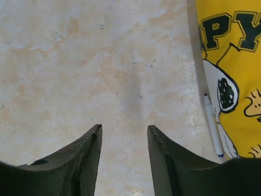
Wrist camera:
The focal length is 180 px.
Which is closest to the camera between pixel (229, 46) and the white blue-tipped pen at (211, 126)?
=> pixel (229, 46)
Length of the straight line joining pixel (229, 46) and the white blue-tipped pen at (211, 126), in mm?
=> 102
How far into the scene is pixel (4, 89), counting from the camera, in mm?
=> 242
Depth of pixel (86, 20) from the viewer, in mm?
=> 216
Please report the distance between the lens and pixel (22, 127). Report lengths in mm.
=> 251
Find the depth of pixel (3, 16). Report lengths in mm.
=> 224
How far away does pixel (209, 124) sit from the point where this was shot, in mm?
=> 222
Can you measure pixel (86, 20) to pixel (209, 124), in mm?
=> 199
